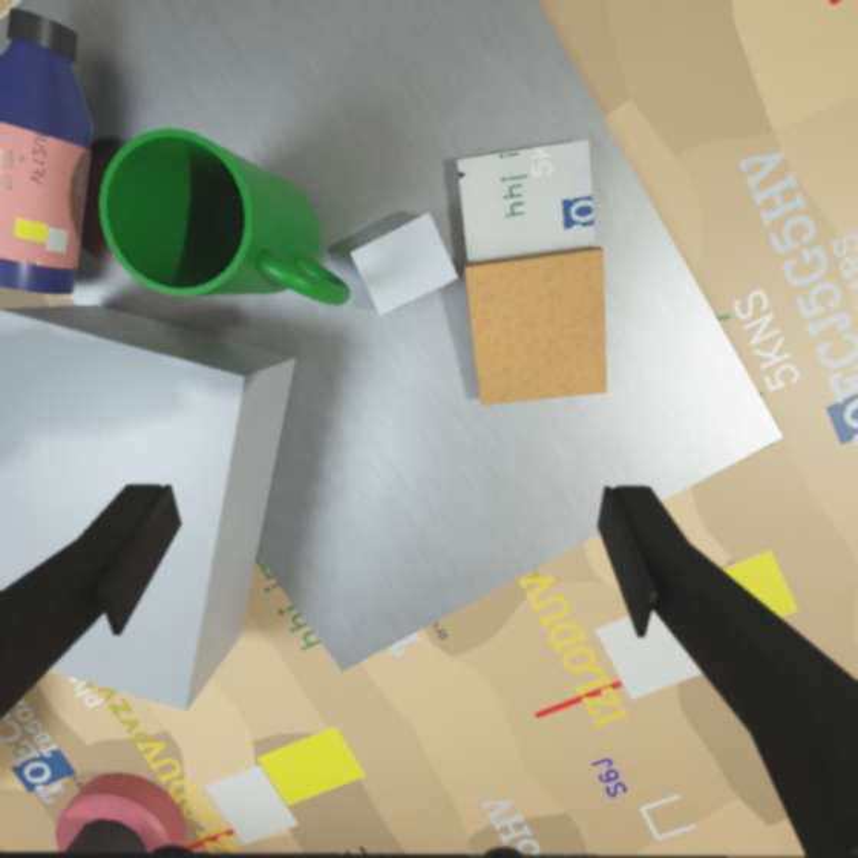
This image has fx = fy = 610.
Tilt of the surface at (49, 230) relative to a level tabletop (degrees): 62 deg
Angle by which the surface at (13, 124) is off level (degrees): 18 deg
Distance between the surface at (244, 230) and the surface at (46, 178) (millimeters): 99 mm
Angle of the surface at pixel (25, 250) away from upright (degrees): 50 deg
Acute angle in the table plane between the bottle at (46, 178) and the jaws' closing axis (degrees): 75 deg
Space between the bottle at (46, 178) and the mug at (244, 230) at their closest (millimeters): 63 mm
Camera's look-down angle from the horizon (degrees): 76 deg
